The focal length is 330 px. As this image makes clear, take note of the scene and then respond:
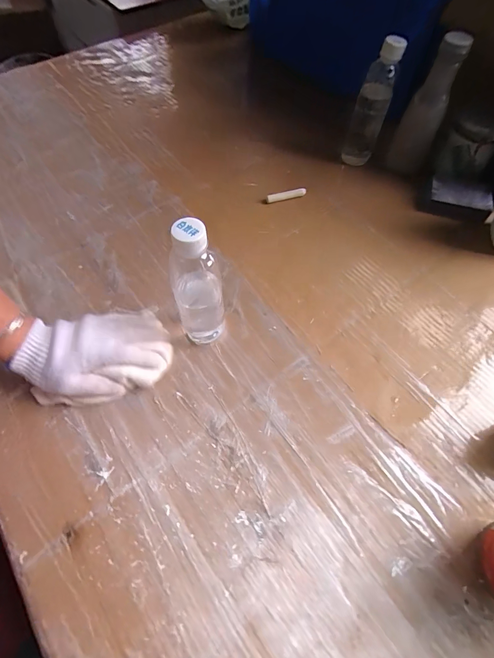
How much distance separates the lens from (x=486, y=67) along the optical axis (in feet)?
1.96

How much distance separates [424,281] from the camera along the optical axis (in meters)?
0.50

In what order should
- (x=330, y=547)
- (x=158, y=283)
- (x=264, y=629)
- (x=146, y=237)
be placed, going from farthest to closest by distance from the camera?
(x=146, y=237)
(x=158, y=283)
(x=330, y=547)
(x=264, y=629)

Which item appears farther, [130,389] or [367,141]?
[367,141]

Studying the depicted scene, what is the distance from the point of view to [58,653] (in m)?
0.30

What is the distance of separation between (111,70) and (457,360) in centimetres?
97.4

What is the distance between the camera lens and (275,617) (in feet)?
1.02

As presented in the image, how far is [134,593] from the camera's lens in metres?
0.32

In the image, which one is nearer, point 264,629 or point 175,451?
point 264,629

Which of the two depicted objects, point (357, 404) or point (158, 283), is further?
point (158, 283)

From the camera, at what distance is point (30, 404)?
0.41 metres

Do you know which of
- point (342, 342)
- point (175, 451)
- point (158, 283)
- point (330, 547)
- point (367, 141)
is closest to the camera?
point (330, 547)

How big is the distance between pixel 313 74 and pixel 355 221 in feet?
2.18

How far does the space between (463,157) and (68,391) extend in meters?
0.70

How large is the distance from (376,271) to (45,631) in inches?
22.53

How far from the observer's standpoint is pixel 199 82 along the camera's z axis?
952mm

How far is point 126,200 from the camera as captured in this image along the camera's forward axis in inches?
22.89

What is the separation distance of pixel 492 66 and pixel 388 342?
0.58 m

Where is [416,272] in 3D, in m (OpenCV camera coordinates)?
(0.263, -0.088, 0.510)

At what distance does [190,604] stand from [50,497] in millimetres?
186

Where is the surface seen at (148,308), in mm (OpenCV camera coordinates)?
(-143, -29, 476)

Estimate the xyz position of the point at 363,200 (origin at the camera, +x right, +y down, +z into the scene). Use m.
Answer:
(0.206, -0.228, 0.580)

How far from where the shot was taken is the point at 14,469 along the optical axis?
1.232ft
